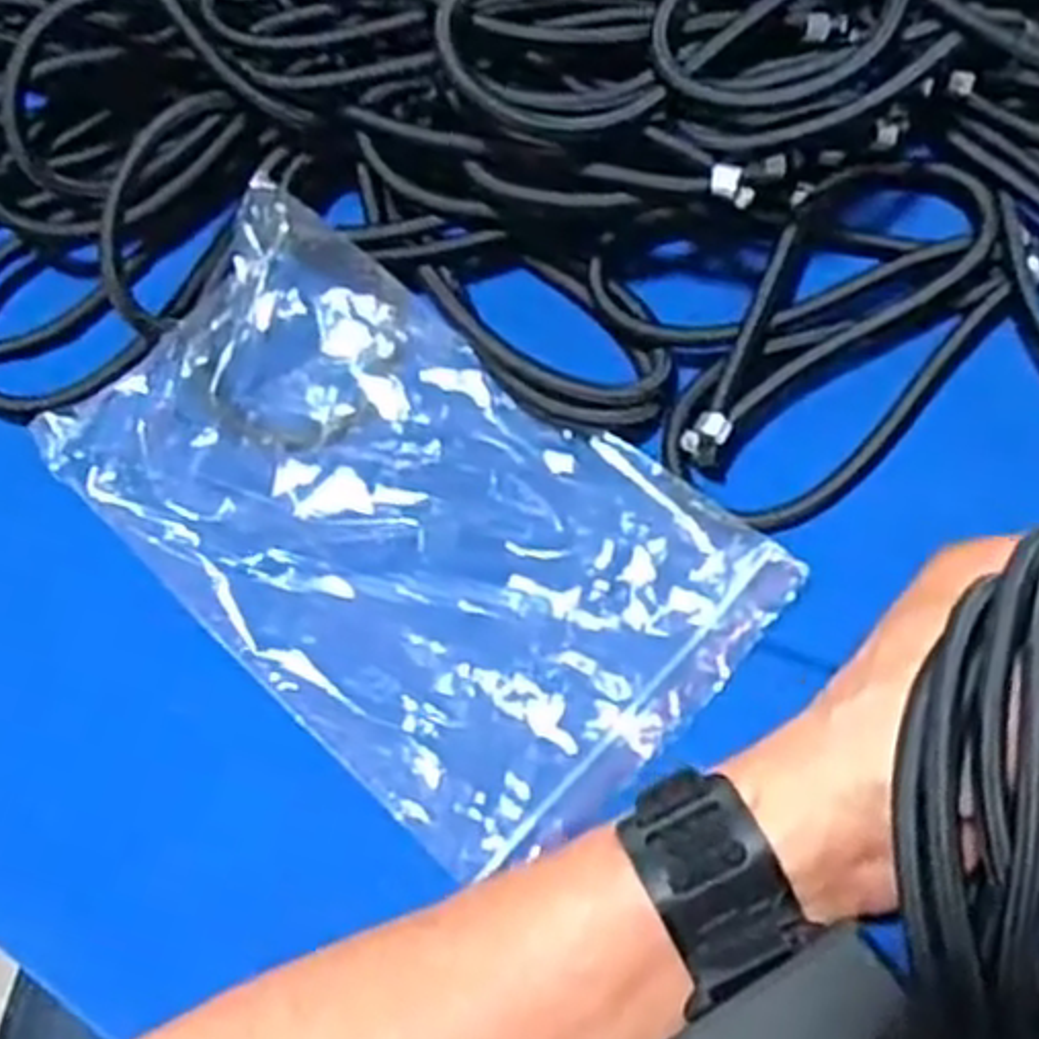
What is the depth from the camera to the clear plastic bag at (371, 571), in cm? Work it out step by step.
Opposite edges: (179, 321), (660, 753)
Actual size parallel to the image plane ≈ 22.0 cm
Size in the image = √((660 - 179)² + (753 - 321)²) = 647 px
Focal length ≈ 1290 px
Distance from the camera = focal length × actual size / size in the image = 1290 × 22.0 / 647 = 43.9 cm
